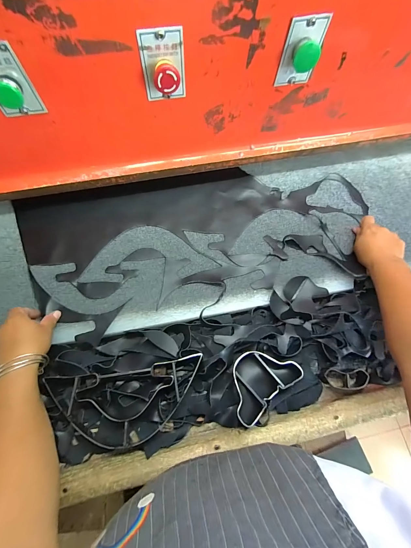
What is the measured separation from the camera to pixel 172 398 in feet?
1.422

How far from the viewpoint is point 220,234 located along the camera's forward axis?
21.45 inches

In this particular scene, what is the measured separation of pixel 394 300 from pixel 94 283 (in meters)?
0.527

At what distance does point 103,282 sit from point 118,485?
12.83 inches

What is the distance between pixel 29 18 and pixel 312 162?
22.43 inches

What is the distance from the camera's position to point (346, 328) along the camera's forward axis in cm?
46.9

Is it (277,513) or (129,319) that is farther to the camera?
(129,319)

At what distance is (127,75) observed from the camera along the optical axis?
0.368m

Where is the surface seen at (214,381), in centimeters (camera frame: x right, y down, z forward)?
(1.6, 19.5, 46.0)

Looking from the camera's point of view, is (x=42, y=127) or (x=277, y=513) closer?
(x=277, y=513)

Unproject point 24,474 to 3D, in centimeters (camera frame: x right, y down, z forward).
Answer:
(-20.8, 23.0, 29.0)

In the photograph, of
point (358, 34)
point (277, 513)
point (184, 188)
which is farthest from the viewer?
point (184, 188)

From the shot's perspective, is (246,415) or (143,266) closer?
(246,415)

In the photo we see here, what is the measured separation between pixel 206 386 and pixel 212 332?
96mm

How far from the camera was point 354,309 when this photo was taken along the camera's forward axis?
46.9 centimetres

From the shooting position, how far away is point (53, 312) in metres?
0.459

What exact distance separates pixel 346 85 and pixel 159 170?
37.4 cm

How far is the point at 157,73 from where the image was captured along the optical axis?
353 millimetres

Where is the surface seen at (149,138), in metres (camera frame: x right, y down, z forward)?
(-0.103, -0.253, 0.469)

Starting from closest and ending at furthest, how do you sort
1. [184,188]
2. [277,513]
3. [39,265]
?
[277,513]
[39,265]
[184,188]

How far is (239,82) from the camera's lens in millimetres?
410

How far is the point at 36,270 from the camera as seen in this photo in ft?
1.641

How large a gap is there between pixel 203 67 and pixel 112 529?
1.851ft
